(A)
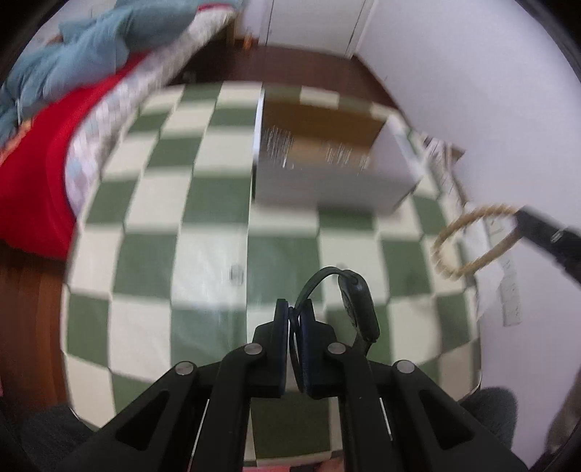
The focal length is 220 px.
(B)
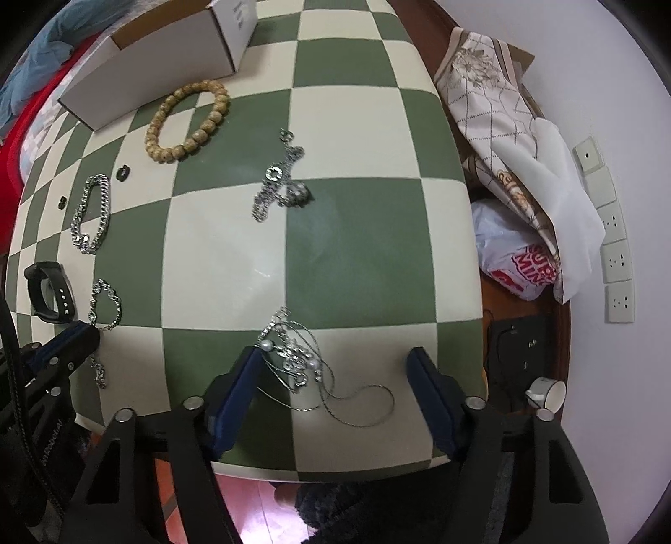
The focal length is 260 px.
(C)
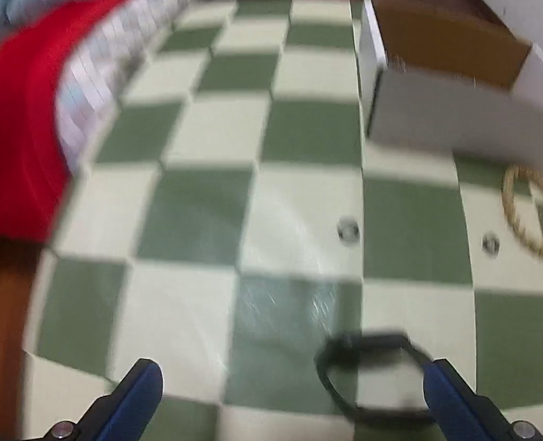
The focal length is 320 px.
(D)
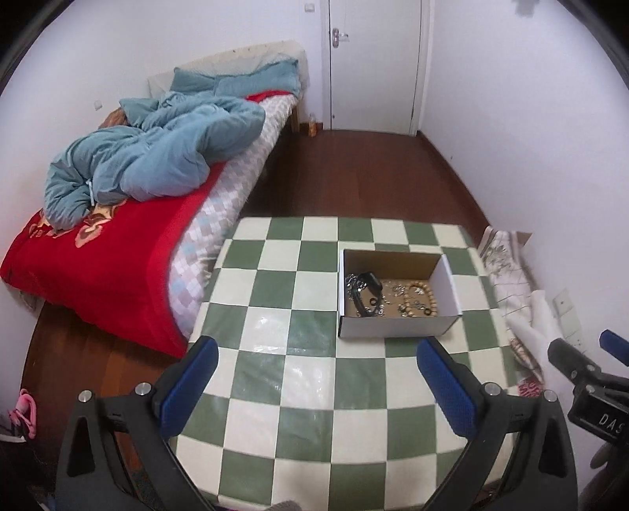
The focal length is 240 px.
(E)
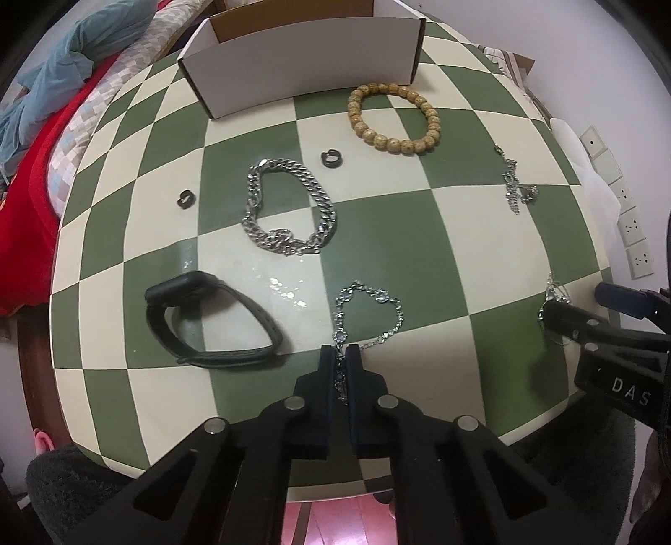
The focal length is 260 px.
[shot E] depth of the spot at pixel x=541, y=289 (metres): 0.132
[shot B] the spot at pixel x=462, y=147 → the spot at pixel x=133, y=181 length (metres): 0.606
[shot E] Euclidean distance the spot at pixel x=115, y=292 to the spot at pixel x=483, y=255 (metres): 0.259
